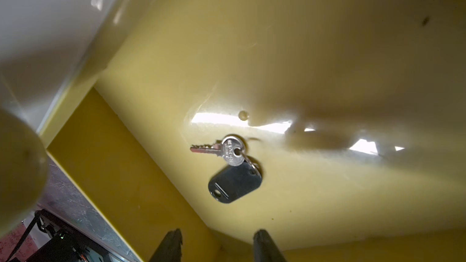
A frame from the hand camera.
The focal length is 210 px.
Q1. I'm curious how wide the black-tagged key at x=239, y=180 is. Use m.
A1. about 0.023 metres

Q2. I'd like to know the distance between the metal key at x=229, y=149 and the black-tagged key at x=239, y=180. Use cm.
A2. about 2.2 centimetres

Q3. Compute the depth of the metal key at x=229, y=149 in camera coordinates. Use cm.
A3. about 13.4 centimetres

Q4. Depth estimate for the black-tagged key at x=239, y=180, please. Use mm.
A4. about 140 millimetres

